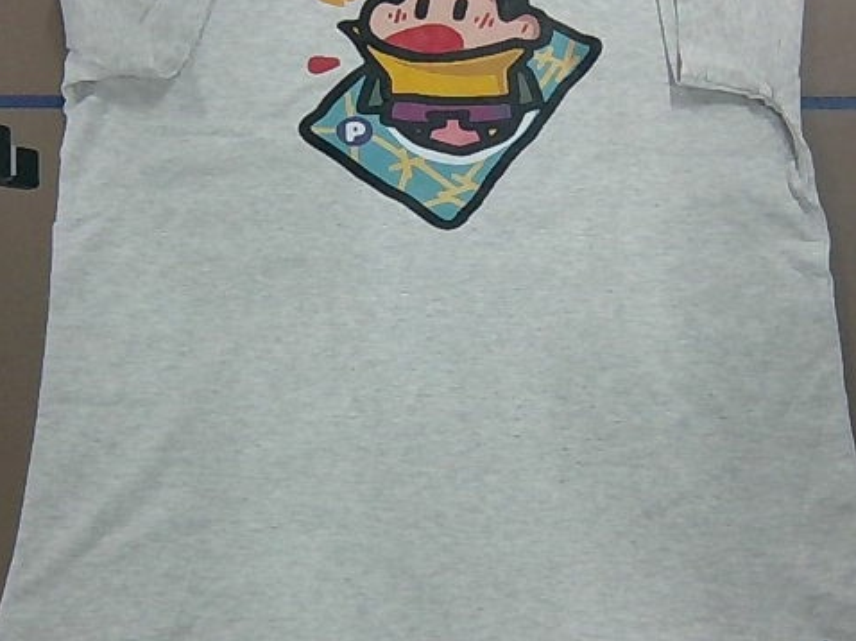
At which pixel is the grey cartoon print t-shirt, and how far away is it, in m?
(434, 324), 0.839 m
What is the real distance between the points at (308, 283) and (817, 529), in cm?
36.8
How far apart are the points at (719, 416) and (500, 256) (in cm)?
17.9
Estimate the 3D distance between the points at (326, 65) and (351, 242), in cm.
14.0
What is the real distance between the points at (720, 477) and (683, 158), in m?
0.23
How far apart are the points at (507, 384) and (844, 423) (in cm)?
22.0
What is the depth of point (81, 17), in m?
0.90
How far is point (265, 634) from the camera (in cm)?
76.6
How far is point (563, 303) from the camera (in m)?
0.85
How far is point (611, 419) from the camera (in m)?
0.82
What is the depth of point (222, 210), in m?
0.86
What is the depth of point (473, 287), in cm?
85.0
